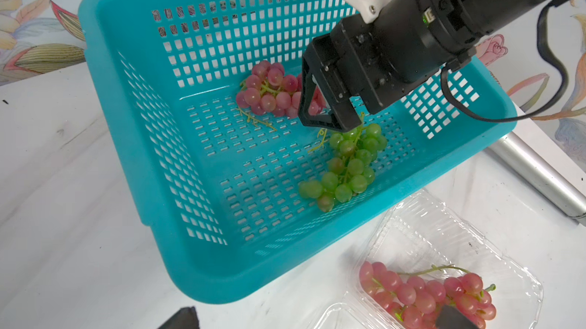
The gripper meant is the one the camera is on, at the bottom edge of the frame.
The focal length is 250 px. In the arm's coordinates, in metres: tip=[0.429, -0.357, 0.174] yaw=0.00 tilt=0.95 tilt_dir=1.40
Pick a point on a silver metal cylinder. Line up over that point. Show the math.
Silver metal cylinder: at (543, 180)
Where the gripper would land: (281, 317)
Gap right in the picture ~ 0.357 m
Gap up in the picture ~ 0.158 m
Picture right, in the arm's axes = (cos(yaw), sin(yaw)) = (cos(0.00), sin(0.00)) = (1.000, 0.000)
Picture up, in the arm's axes = (-sin(yaw), cos(yaw)) = (0.000, 1.000)
Move = gap right * picture right + gap up * picture up = 0.357 * (1.000, 0.000) + 0.158 * (0.000, 1.000) = (0.357, 0.158) m
Goal = tip + move = (0.429, -0.357) + (0.357, 0.158) = (0.786, -0.199) m
Length of the move = sqrt(0.357**2 + 0.158**2) = 0.390 m
Lined up already (within 0.02 m)? 0.390 >= 0.02, so no
